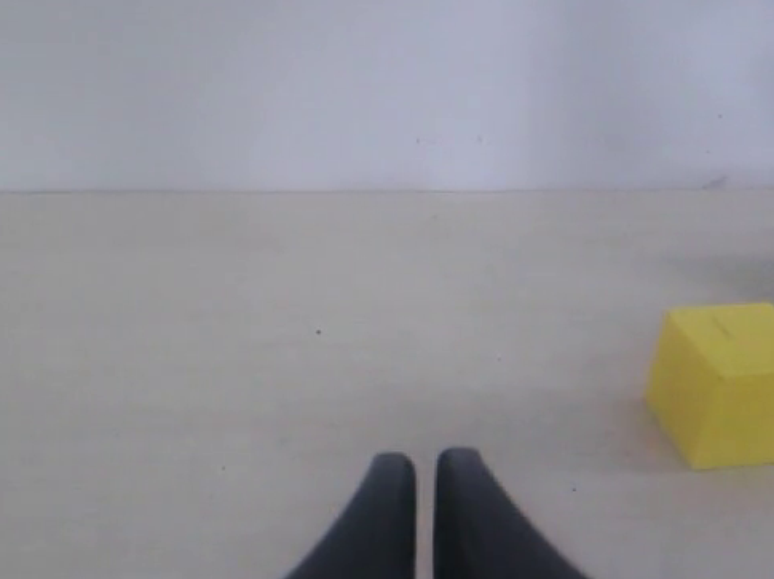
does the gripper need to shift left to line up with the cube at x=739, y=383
No.

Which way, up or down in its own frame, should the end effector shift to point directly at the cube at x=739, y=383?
Down.

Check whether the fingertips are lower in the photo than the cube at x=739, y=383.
Yes.

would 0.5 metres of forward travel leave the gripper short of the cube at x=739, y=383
No.

